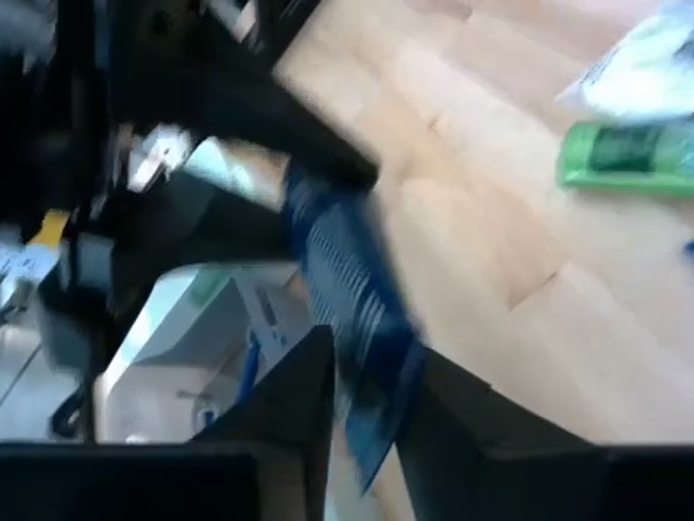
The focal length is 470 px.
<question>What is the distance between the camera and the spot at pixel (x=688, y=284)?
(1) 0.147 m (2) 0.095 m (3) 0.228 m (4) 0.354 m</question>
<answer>3</answer>
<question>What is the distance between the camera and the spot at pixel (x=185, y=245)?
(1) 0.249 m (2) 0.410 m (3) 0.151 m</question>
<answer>3</answer>
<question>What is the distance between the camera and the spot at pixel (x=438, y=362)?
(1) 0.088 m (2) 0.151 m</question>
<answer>1</answer>
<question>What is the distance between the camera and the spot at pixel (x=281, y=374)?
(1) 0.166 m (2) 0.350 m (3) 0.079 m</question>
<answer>3</answer>
